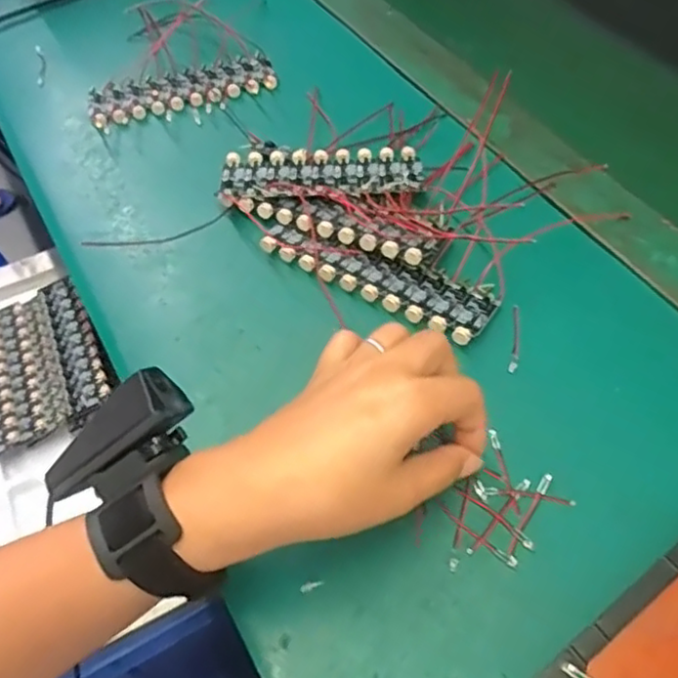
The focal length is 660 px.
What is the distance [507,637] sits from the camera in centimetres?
30.2

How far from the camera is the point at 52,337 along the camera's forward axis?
63.0 cm

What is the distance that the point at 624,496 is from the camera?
33.6cm

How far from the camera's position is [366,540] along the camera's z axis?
1.084ft

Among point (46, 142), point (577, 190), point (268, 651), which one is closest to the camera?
point (268, 651)

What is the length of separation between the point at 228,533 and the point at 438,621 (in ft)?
0.380

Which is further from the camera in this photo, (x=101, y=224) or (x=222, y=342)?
(x=101, y=224)

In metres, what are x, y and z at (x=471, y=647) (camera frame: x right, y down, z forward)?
(0.061, 0.142, 0.302)

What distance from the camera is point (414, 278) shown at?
419 mm

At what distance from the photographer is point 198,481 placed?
0.904ft

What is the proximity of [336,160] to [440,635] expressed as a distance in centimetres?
31.7

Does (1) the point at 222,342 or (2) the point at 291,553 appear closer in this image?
(2) the point at 291,553

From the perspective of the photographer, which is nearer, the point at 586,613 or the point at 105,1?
the point at 586,613

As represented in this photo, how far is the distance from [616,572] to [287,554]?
0.158 meters

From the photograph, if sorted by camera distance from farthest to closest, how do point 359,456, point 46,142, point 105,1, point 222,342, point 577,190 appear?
point 105,1
point 46,142
point 577,190
point 222,342
point 359,456

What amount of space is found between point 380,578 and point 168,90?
42.4 centimetres

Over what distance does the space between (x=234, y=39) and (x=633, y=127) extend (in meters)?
0.386

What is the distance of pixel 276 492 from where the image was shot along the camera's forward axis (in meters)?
0.268

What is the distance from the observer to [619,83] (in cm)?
65.0

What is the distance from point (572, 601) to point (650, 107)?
518mm

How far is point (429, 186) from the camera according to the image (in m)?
0.449

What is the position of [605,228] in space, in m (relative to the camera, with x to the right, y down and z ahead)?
(0.173, -0.072, 0.428)

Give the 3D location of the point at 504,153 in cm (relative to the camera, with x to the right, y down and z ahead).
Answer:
(12.4, -13.9, 49.2)
